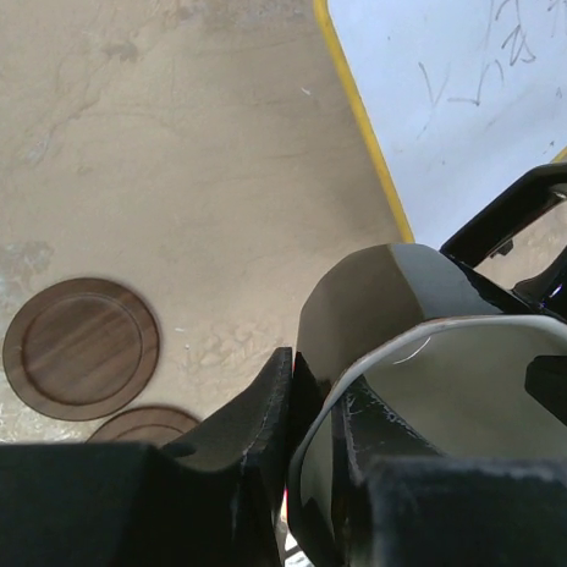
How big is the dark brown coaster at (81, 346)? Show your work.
Real span ≈ 8.9 cm
Edges: (81, 279), (81, 419)
Apparent span = 419 - 279 = 140 px
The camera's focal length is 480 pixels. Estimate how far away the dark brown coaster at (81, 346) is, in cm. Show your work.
Distance from the camera = focal length * real span / apparent span = 480 * 8.9 / 140 = 30.5 cm
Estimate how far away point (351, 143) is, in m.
0.38
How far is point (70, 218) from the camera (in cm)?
31.5
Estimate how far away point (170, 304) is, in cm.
32.5
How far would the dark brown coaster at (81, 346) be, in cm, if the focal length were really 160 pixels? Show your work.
Distance from the camera = focal length * real span / apparent span = 160 * 8.9 / 140 = 10.2 cm
